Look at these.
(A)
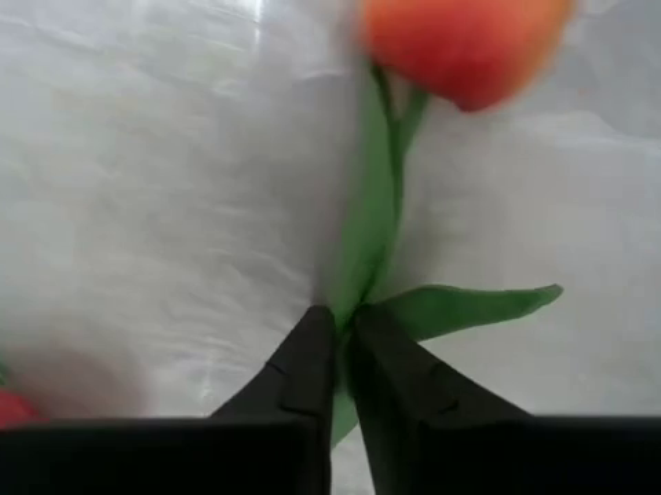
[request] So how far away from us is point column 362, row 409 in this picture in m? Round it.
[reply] 0.09 meters.
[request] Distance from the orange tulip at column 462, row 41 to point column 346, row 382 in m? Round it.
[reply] 0.07 meters.
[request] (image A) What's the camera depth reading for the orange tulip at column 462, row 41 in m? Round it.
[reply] 0.08 meters.
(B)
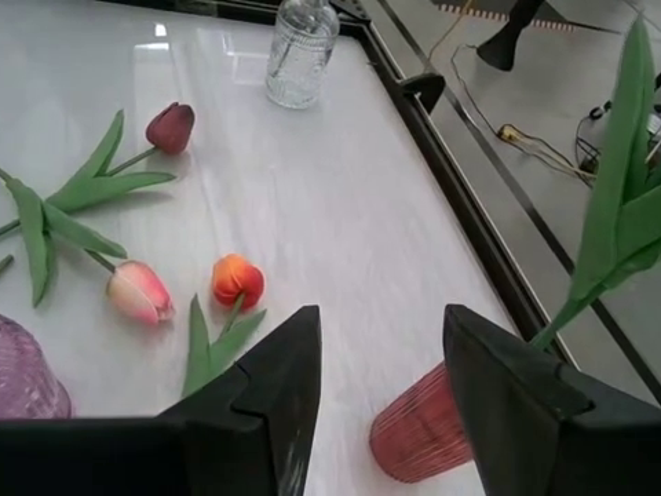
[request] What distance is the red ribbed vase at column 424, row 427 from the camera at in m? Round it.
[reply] 0.24 meters.
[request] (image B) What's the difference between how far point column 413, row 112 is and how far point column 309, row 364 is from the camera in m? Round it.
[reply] 0.47 meters.
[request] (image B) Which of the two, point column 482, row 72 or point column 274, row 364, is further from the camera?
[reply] Point column 482, row 72.
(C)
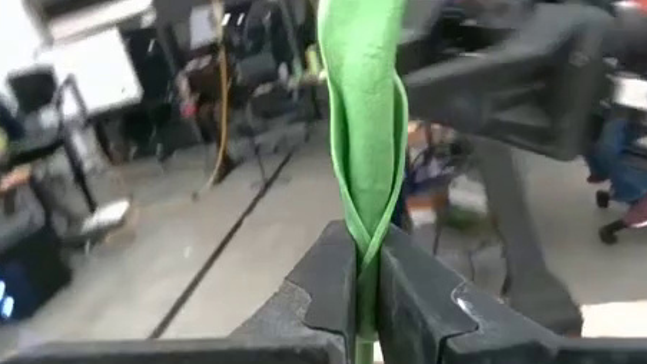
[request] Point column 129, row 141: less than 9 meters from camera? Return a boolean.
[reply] True
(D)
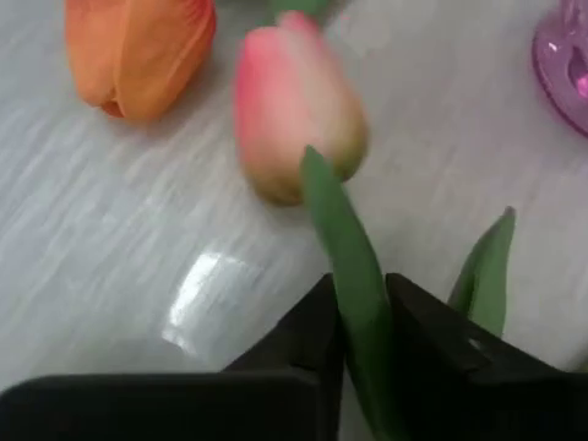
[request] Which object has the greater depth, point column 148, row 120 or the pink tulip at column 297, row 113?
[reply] Point column 148, row 120.
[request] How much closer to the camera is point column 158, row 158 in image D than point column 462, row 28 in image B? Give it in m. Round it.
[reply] 2.99 meters.
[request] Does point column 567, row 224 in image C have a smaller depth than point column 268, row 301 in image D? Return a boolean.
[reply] False
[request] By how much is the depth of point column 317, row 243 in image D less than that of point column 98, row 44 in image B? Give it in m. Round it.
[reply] 0.36 meters.
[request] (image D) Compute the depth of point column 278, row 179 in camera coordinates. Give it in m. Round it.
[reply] 0.09 meters.
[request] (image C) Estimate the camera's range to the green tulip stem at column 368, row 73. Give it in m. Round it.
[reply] 0.09 meters.
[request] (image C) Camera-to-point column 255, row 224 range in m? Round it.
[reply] 3.42 meters.
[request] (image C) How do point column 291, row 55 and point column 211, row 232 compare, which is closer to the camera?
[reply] Point column 211, row 232.
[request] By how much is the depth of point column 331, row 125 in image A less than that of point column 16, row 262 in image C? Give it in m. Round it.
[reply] 2.77 meters.
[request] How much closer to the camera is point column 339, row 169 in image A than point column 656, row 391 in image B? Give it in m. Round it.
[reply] 1.44 meters.
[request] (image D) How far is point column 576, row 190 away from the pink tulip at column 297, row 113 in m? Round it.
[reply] 0.09 meters.
